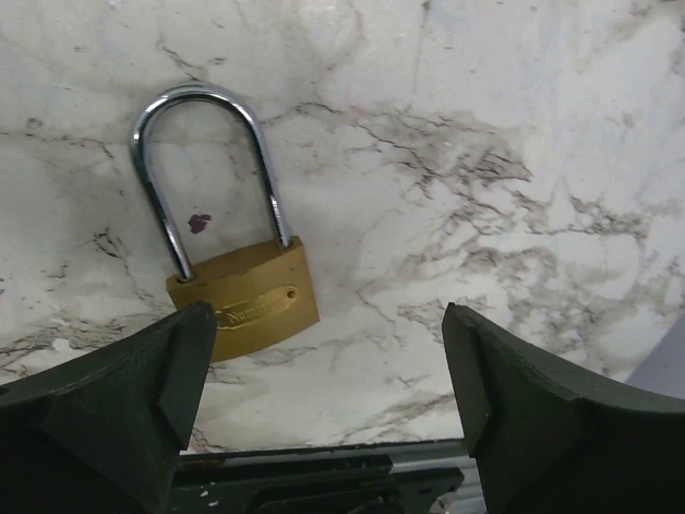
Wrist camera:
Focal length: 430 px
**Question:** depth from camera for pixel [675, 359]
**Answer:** Estimated at 418 millimeters.

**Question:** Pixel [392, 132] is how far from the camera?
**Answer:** 182 millimeters, roughly.

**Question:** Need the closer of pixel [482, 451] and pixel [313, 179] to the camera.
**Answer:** Pixel [482, 451] sits closer.

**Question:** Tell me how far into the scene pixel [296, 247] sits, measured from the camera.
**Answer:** Around 179 millimeters.

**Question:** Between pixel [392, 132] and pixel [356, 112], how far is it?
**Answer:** I'd say 20 millimeters.

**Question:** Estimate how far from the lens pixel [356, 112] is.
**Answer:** It's 172 millimeters away.

